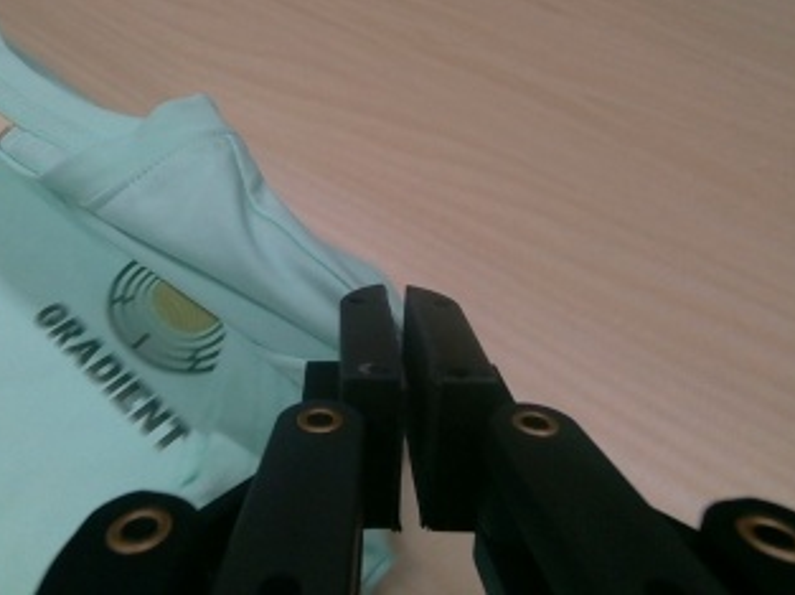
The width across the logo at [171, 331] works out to 0.02 metres.
